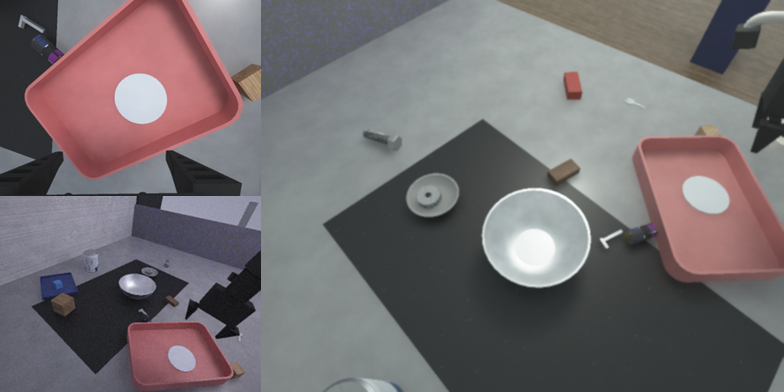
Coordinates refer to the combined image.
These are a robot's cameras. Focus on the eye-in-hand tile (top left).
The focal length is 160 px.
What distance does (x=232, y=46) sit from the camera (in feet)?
0.744

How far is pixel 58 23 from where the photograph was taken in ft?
0.883

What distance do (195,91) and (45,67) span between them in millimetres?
265

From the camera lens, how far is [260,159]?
0.877ft

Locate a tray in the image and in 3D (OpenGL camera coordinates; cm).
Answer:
(122,54), at (-1.4, 7.0, -25.7)

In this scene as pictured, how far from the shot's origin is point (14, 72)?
1.038 feet

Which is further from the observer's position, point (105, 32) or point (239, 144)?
point (239, 144)

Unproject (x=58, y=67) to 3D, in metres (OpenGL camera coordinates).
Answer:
(-0.117, 0.049, -0.260)

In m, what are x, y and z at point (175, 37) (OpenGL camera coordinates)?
(0.064, 0.087, -0.234)

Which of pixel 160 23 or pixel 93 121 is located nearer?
pixel 160 23

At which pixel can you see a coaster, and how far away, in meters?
(141, 98), 0.269 meters

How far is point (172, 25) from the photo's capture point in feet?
0.756

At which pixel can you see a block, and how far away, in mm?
(254, 82), 206 mm

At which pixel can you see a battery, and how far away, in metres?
(46,49), 0.259 metres

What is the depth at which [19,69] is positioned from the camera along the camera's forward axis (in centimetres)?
31.1

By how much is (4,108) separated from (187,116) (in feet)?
1.248

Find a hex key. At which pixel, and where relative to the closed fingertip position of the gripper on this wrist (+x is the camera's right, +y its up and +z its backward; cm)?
(30, 23), offset (-15.4, 17.1, -13.8)

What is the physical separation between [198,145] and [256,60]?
15.6 cm

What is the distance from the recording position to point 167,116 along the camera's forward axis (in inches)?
10.76

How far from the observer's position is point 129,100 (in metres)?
0.275

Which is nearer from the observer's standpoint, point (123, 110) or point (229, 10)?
point (229, 10)

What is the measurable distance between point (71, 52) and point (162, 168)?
263 mm
